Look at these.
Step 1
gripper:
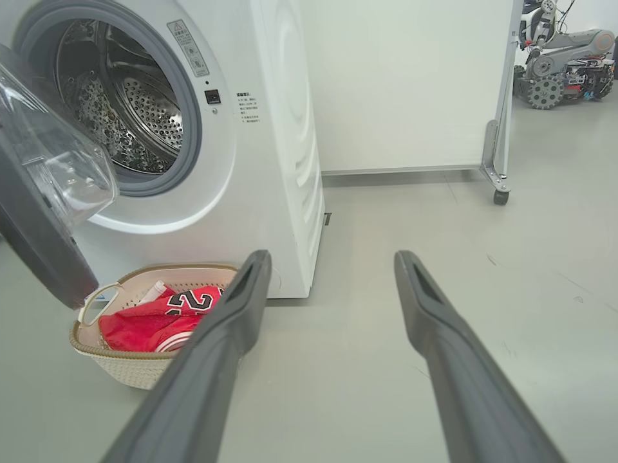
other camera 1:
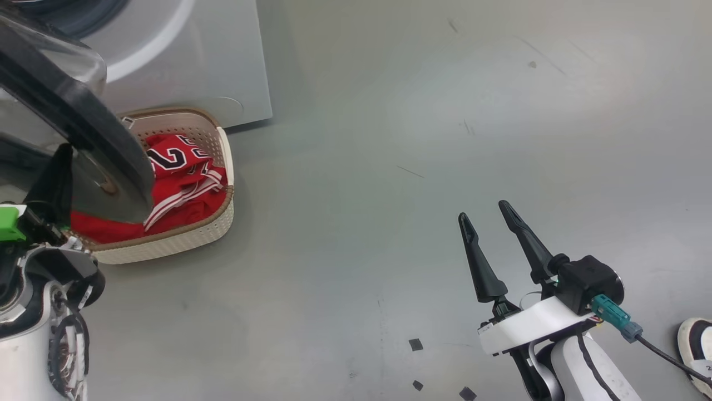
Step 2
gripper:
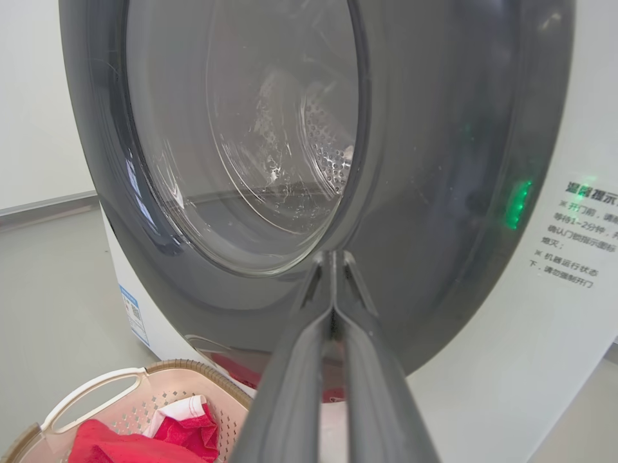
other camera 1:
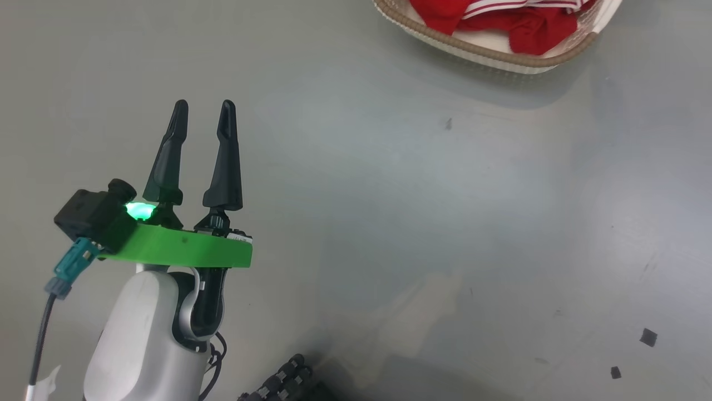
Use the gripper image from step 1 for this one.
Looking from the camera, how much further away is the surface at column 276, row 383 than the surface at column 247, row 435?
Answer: The additional distance from the camera to the surface at column 276, row 383, beyond the surface at column 247, row 435, is 8.0 cm.
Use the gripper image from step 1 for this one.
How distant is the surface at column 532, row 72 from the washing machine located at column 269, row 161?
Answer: Straight-line distance, the washing machine located at column 269, row 161 to the surface at column 532, row 72: 243.6 cm.
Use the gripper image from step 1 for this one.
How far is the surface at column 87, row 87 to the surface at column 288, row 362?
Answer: The distance of the surface at column 87, row 87 from the surface at column 288, row 362 is about 65.0 cm.
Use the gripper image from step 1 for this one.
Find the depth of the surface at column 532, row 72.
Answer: Relative to the camera, the surface at column 532, row 72 sits at a depth of 214.9 cm.
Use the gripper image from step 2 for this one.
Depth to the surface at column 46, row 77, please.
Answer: The surface at column 46, row 77 is at a depth of 88.3 cm.
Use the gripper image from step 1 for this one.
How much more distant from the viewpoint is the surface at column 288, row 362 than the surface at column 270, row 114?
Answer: Along the optical axis, the surface at column 288, row 362 lies beyond the surface at column 270, row 114 by 9.2 cm.
